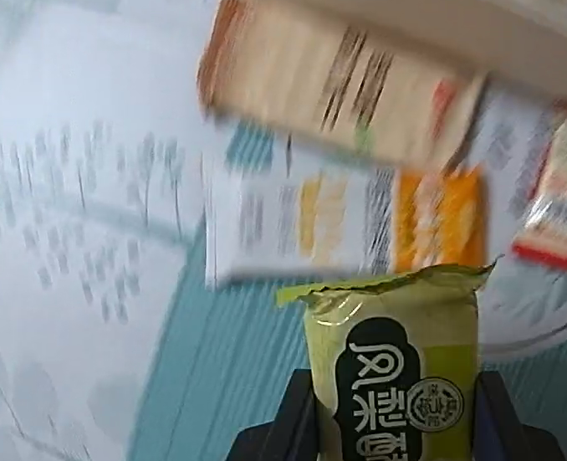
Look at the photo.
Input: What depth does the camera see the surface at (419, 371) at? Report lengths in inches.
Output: approximately 3.9 in
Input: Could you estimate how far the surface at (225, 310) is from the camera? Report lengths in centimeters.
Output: approximately 23.2 cm
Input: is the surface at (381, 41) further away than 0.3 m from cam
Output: no
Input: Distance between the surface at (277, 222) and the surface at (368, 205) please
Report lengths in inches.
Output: approximately 1.5 in
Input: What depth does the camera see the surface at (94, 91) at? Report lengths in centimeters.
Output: approximately 23.7 cm
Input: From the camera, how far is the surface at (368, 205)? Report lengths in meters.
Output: approximately 0.212 m
